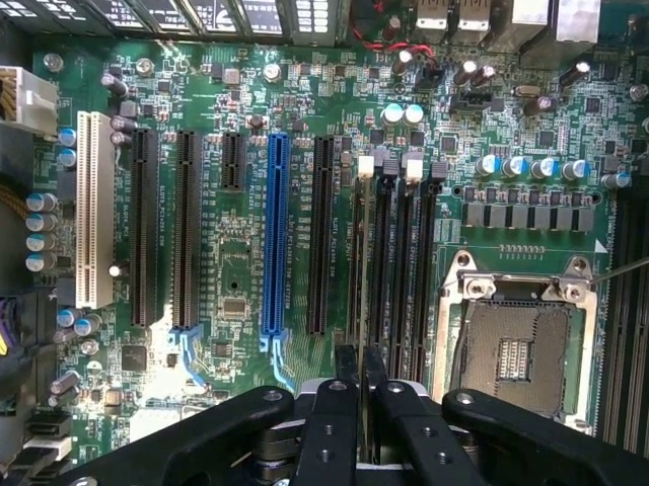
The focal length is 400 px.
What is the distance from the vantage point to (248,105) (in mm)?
182

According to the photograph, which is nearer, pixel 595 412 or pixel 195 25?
pixel 195 25

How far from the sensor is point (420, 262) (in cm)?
18.5

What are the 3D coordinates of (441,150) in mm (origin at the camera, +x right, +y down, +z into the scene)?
(54, -45, 183)

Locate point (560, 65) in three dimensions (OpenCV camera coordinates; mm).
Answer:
(107, -82, 178)

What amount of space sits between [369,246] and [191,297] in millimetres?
84

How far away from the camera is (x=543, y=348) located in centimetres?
18.9

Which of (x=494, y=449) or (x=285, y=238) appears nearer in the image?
(x=494, y=449)

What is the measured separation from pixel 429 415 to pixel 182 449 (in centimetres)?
5.5

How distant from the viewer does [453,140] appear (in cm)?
18.3

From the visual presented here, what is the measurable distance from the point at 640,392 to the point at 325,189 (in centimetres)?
18.1

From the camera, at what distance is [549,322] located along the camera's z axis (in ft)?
0.617

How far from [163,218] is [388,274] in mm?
107

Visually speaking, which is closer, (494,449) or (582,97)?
(494,449)

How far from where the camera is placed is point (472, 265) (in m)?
0.187

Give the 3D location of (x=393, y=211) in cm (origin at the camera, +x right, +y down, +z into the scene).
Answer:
(3.2, -1.7, 18.4)

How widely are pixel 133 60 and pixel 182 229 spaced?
81 millimetres

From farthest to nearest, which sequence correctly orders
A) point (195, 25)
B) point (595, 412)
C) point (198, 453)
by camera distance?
point (595, 412), point (195, 25), point (198, 453)

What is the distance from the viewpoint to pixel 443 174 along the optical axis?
16.7 cm

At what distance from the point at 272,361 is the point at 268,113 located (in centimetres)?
11.2

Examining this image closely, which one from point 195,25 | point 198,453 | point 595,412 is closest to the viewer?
point 198,453

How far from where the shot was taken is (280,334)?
0.181m

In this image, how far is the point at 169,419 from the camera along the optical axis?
7.42 inches
